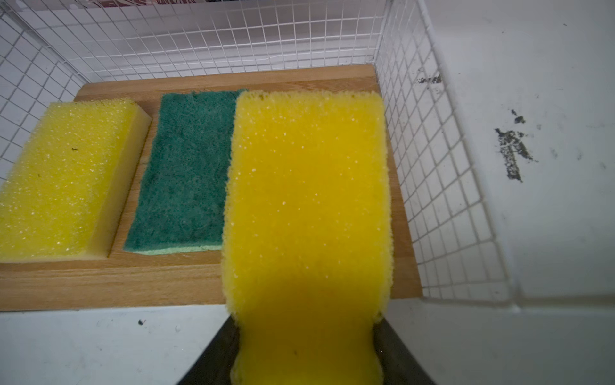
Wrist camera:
- Who's farther from the camera here, the spot at (332, 153) or the spot at (177, 209)?
= spot at (177, 209)
- Depth of the spot at (522, 256) from the viewer? In meters, please. Roughly is fine.
= 0.15
- In terms of depth, which comes first from the camera: the spot at (221, 117) or the spot at (205, 205)?
= spot at (205, 205)
- Estimate the distance from the camera to the spot at (540, 232). In meters, please. Roughly is fine.
= 0.15
